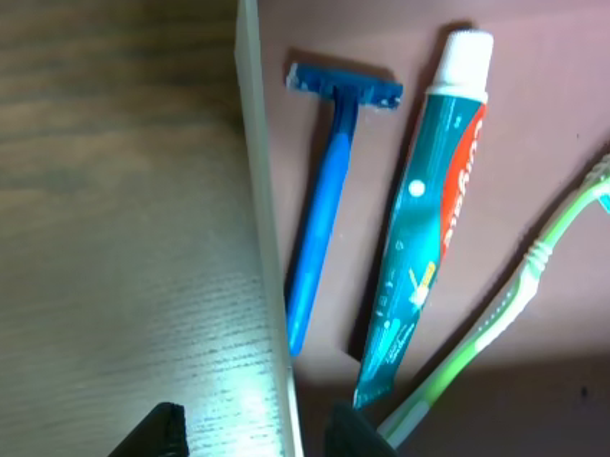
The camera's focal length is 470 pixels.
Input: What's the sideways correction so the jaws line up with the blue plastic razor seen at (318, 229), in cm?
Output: 3.0 to the right
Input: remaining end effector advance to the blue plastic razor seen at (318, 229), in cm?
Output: 10.2
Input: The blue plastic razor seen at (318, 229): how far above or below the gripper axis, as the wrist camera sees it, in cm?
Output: 0.1 up
